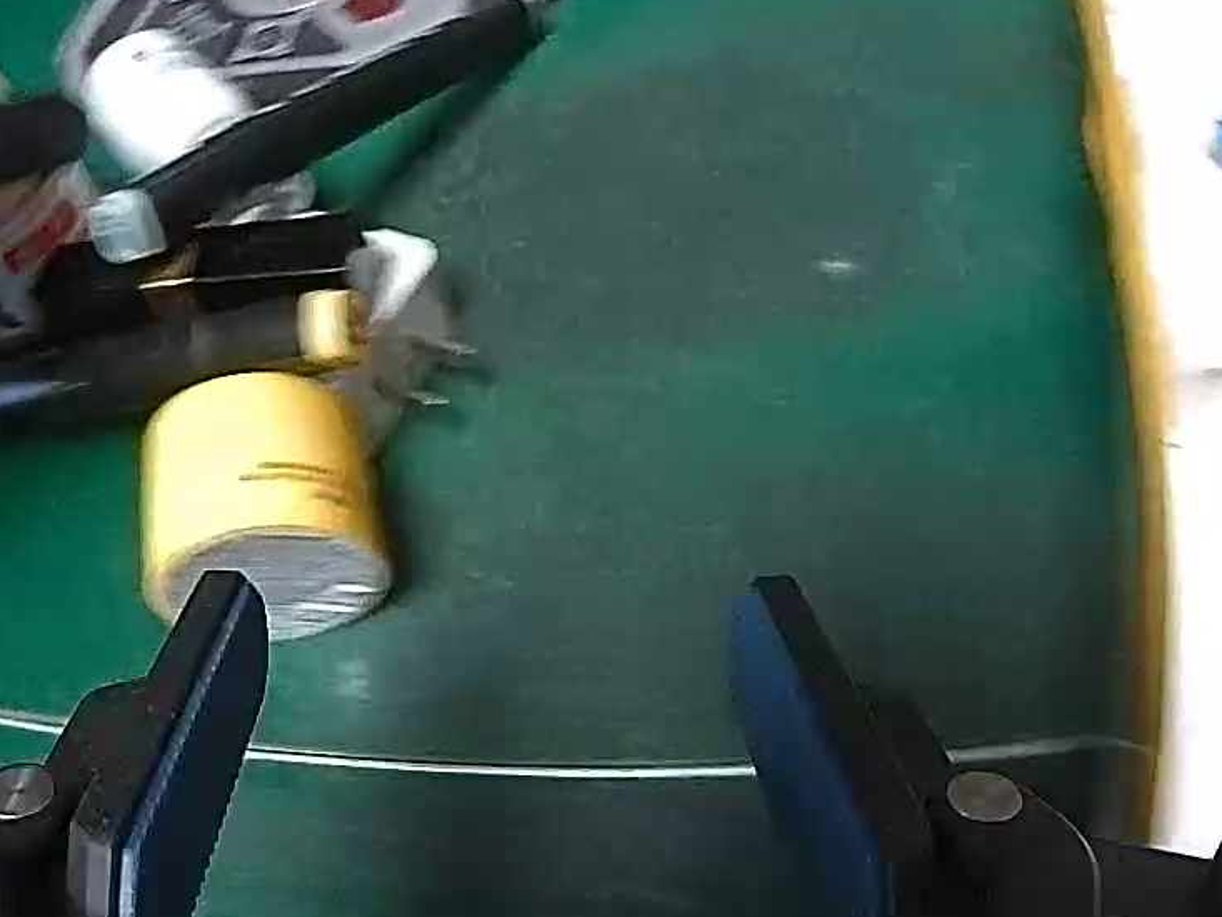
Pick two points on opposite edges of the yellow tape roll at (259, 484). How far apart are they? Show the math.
Real size ~ 4.0 cm
Edge pixels: (140, 508), (375, 502)
Size in the image = sqrt((375 - 140)**2 + (508 - 502)**2) = 235 px
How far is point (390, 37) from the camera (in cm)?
29.2
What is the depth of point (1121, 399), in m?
0.172
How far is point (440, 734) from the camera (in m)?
0.165
